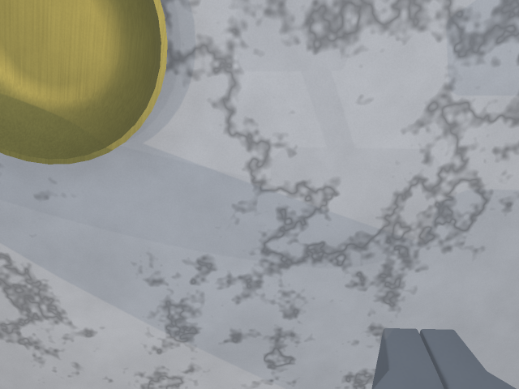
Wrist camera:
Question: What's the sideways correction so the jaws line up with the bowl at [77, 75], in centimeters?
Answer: left 14.2

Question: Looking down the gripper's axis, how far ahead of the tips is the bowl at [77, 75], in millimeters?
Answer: 146

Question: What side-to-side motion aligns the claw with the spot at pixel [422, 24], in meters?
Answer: right 0.044

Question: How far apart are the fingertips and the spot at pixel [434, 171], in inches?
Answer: 6.6

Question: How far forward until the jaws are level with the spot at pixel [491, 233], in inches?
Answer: 6.0

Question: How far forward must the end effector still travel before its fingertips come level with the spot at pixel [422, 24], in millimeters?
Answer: 154

